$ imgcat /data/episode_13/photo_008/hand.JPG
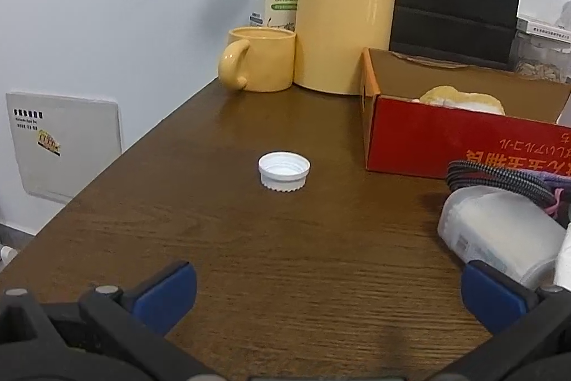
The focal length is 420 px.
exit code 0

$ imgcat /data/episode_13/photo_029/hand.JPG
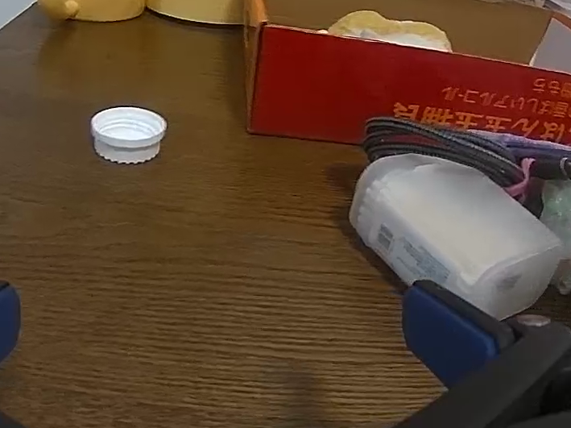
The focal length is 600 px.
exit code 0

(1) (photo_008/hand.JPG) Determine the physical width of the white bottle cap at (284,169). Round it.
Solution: 4 centimeters
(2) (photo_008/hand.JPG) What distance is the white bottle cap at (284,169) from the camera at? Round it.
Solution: 33 centimeters
